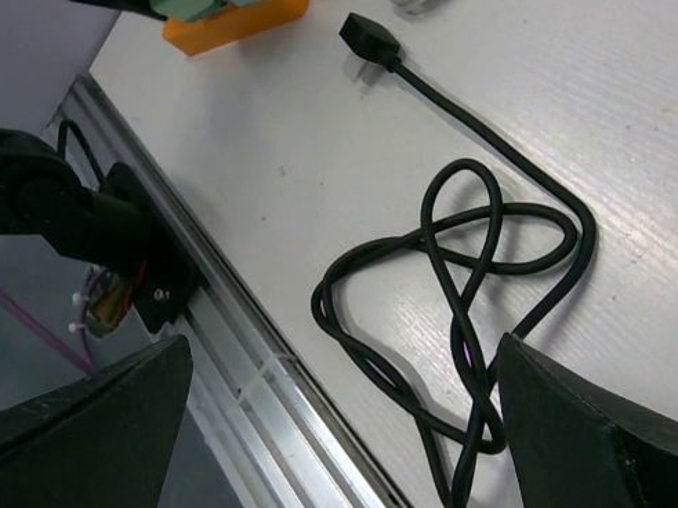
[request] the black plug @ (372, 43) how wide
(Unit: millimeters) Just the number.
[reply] 44
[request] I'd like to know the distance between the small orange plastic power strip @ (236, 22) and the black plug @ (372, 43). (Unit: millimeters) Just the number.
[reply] 174
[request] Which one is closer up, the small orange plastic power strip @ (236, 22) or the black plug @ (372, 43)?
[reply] black plug
